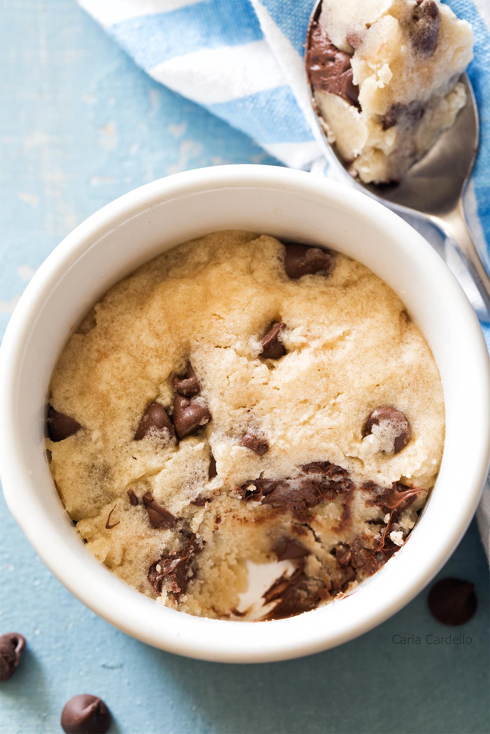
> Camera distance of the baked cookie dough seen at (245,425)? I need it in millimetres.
About 173 millimetres.
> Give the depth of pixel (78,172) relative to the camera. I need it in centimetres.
About 21.5 centimetres.
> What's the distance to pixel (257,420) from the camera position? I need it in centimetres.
About 17.3 centimetres.
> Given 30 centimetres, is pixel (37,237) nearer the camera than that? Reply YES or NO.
YES.
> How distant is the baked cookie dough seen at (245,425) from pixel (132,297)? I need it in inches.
About 1.3 inches.
